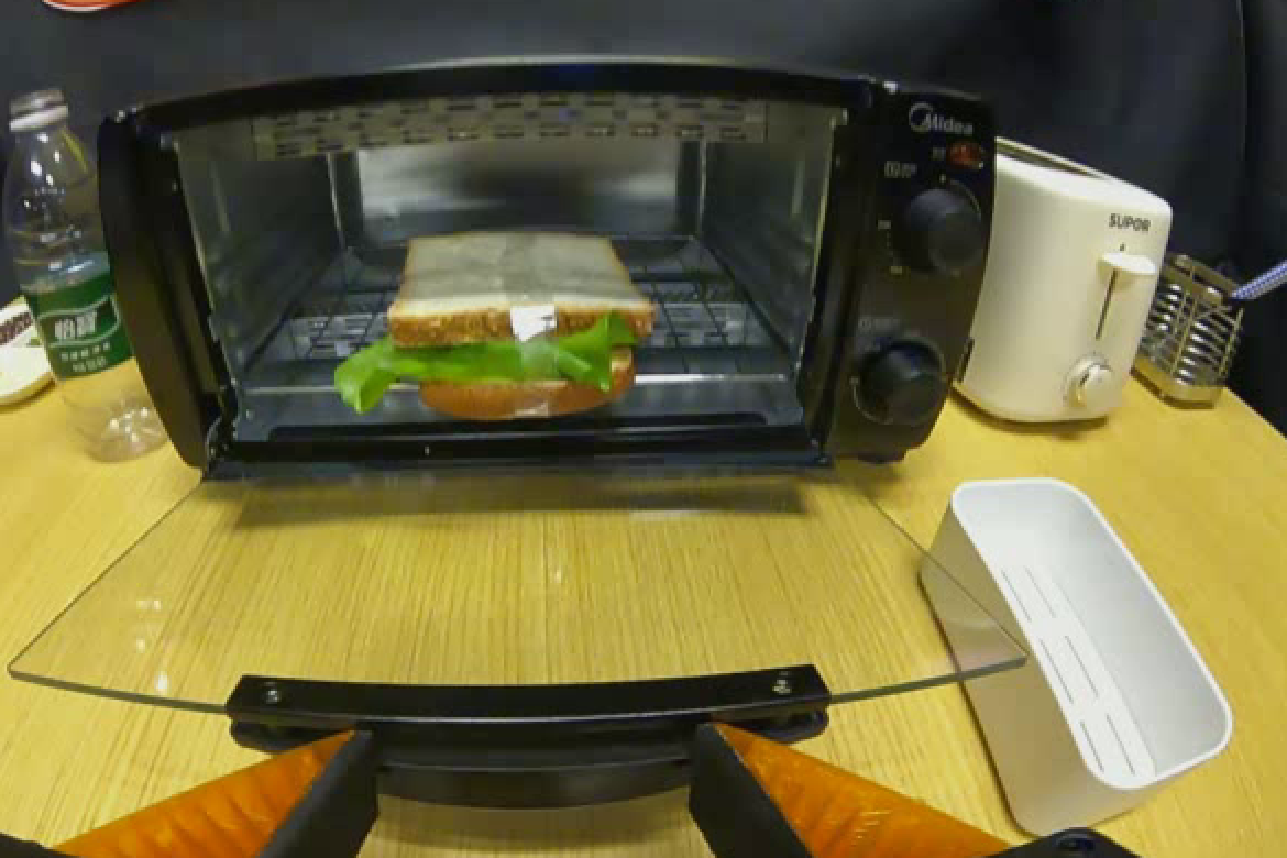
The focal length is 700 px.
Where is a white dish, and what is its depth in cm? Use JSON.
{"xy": [16, 377], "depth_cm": 38.8}
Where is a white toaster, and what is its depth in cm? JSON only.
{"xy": [1081, 223], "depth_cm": 24.2}
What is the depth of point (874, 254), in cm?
21.6
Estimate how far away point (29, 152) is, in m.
0.236
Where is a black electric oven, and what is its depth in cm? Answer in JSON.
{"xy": [779, 190], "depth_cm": 26.6}
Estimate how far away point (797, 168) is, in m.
0.242
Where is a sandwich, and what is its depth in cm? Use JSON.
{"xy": [524, 317], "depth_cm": 24.6}
